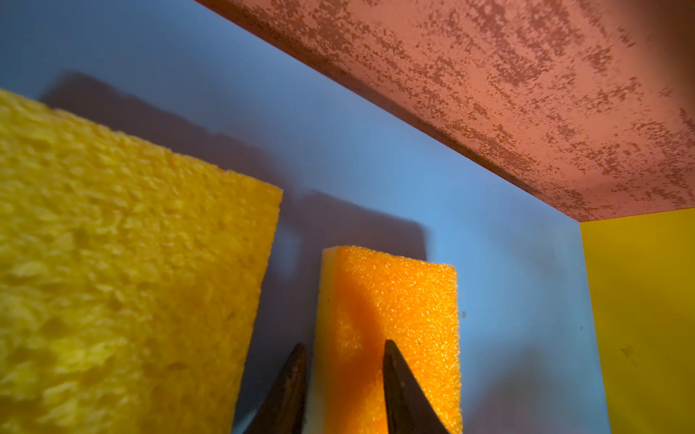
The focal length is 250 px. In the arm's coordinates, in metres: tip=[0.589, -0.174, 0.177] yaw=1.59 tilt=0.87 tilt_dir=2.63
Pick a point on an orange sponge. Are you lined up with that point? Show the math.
Orange sponge: at (384, 297)
Going straight down, the gripper lands at: (345, 353)
Offset right in the image: about 0.014 m
Offset up in the image: about 0.019 m
Image right, in the arm's axes = (cos(yaw), sin(yaw)) = (cos(1.59), sin(1.59)) = (-0.019, 1.000)
Image up, in the arm's axes = (-sin(yaw), cos(yaw)) = (-1.000, -0.019)
Move = offset right * image right + offset up * image up = 0.014 * (-0.019, 1.000) + 0.019 * (-1.000, -0.019) = (-0.019, 0.014) m
Target = tip + move = (0.589, -0.174) + (-0.019, 0.014) = (0.570, -0.160) m
Length of the move = sqrt((-0.019)^2 + 0.014^2) = 0.024 m
Lined up (within 0.02 m)? 0.024 >= 0.02, so no
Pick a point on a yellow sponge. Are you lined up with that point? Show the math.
Yellow sponge: at (136, 232)
Going straight down, the gripper lands at: (345, 353)
Offset right in the image: about -0.069 m
Offset up in the image: about 0.037 m
Image right, in the arm's axes = (cos(yaw), sin(yaw)) = (cos(1.59), sin(1.59)) = (-0.019, 1.000)
Image up, in the arm's axes = (-sin(yaw), cos(yaw)) = (-1.000, -0.019)
Move = offset right * image right + offset up * image up = -0.069 * (-0.019, 1.000) + 0.037 * (-1.000, -0.019) = (-0.036, -0.070) m
Target = tip + move = (0.589, -0.174) + (-0.036, -0.070) = (0.553, -0.244) m
Length of the move = sqrt((-0.036)^2 + (-0.070)^2) = 0.079 m
Lined up (within 0.02 m)? 0.079 >= 0.02, so no
